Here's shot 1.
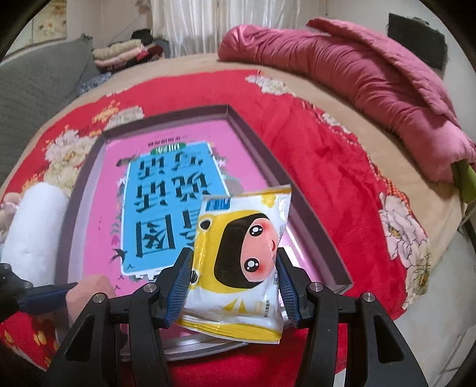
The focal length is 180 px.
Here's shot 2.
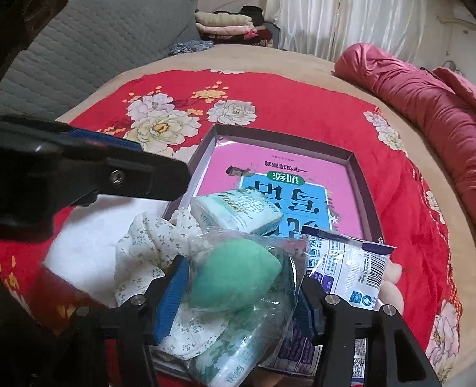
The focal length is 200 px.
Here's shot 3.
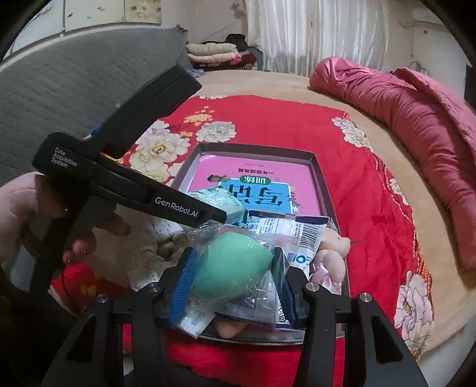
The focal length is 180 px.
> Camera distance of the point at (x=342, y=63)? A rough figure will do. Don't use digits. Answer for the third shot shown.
twenty-six inches
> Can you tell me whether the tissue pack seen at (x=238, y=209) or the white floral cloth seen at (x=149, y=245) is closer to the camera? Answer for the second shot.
the white floral cloth
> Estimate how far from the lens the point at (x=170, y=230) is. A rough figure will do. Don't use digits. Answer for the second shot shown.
five inches
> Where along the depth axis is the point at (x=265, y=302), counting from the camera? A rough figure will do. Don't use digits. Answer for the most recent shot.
four inches
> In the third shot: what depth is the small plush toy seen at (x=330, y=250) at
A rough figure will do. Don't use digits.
six inches
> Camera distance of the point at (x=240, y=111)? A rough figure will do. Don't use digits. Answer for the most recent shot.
twenty-one inches
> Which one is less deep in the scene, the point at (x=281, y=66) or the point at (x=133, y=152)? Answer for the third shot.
the point at (x=133, y=152)
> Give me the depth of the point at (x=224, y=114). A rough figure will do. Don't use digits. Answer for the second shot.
sixteen inches
